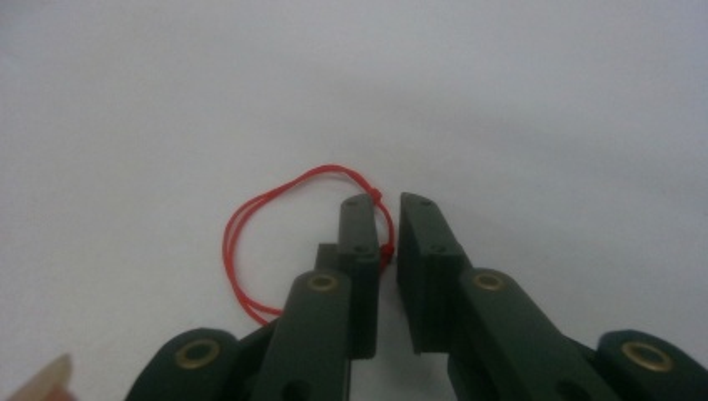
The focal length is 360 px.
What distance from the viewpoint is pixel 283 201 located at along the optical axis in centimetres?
12.5

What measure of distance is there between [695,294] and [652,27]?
11.6 cm

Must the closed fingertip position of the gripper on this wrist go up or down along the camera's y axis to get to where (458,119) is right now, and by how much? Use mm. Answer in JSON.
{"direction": "up", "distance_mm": 37}

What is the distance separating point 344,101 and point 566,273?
0.322 ft

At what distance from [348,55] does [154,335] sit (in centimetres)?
12.5

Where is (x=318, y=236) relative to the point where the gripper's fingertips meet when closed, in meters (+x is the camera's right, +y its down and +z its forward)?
(-0.020, 0.005, 0.007)

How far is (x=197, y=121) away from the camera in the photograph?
0.141 m

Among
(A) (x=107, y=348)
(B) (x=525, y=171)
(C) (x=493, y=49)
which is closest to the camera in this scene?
(A) (x=107, y=348)

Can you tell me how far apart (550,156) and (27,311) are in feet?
0.594

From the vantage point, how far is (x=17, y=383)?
0.344ft

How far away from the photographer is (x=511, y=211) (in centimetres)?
12.2

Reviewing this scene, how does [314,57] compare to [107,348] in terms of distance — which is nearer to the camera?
[107,348]

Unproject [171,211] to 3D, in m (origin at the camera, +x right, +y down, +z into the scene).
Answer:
(-0.063, 0.004, 0.125)

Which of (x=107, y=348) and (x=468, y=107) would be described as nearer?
(x=107, y=348)

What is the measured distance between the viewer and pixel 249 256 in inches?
4.62

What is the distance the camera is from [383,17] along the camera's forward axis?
6.40 inches

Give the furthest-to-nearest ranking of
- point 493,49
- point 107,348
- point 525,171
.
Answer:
1. point 493,49
2. point 525,171
3. point 107,348

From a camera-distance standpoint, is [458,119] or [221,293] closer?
[221,293]

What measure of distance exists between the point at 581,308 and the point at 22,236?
0.184m

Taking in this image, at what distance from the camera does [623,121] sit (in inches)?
5.33

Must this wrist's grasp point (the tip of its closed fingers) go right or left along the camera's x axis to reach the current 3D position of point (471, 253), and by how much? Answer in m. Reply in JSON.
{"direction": "right", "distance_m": 0.029}

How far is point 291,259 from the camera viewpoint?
0.116m

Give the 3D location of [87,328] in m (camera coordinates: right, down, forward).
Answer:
(-0.081, 0.039, 0.110)

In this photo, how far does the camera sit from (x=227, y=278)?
0.115 m

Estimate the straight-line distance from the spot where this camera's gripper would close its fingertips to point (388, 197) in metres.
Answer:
0.015

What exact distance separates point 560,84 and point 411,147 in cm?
6.8

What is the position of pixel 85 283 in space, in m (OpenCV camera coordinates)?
(-0.086, 0.027, 0.116)
